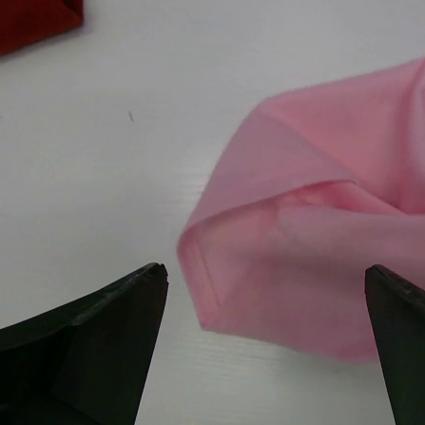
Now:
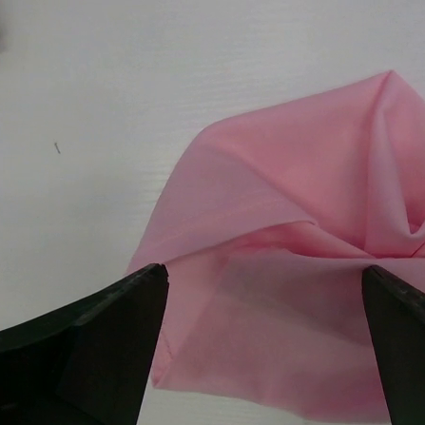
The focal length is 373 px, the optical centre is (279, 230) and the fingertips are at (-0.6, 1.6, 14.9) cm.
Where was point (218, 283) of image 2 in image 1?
[263, 236]
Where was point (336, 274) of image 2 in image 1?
[372, 230]
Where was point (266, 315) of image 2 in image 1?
[308, 267]
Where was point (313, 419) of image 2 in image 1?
[346, 361]
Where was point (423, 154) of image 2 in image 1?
out of view
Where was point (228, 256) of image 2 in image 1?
[277, 210]
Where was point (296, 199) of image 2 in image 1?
[339, 162]
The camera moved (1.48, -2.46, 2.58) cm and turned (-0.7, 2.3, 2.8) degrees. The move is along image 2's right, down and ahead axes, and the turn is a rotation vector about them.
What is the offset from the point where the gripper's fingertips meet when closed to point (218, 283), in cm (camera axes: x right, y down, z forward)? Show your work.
In image 1: (263, 236)
Lens distortion: small
With the camera's turn undone = (263, 236) rotated by (0.7, -2.3, -2.8) degrees = (248, 233)
Shift in y = 233 − 283 = -50 px
Pixels from centre = 233 − 230 = 3 px
Depth = (focal length × move down − pixels from centre × move ahead) ÷ shift = (373 × (-2.46) − 3 × 2.58) ÷ (-50) = (-917.58 − 7.74) ÷ (-50) = -925.32 ÷ (-50) = 18.5 cm
Right of the camera = (x − centre x) × depth ÷ focal length = (218 − 279) × 18.5 ÷ 373 = -3.0 cm
Down from the camera = (y − centre y) × depth ÷ focal length = (283 − 230) × 18.5 ÷ 373 = 2.6 cm
Offset = (right, down, depth) − fingertips = (-3.0, 2.6, 18.5) − (-0.6, 1.6, 14.9) = (-2.4, 1.0, 3.6) cm
Would closing now pinch that exact spot? no
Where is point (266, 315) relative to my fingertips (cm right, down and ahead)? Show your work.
In image 1: (308, 267)
Lens distortion: small
With the camera's turn undone = (308, 267) rotated by (0.7, -2.3, -2.8) degrees = (295, 261)
Shift in y = 261 − 315 = -54 px
Pixels from centre = 261 − 230 = 31 px
Depth = (focal length × move down − pixels from centre × move ahead) ÷ shift = (373 × (-2.46) − 31 × 2.58) ÷ (-54) = (-917.58 − 79.98) ÷ (-54) = -997.56 ÷ (-54) = 18.5 cm
Right of the camera = (x − centre x) × depth ÷ focal length = (266 − 279) × 18.5 ÷ 373 = -0.6 cm
Down from the camera = (y − centre y) × depth ÷ focal length = (315 − 230) × 18.5 ÷ 373 = 4.2 cm
Offset = (right, down, depth) − fingertips = (-0.6, 4.2, 18.5) − (-0.6, 1.6, 14.9) = (0.0, 2.6, 3.6) cm
Would closing now pinch that exact spot? no
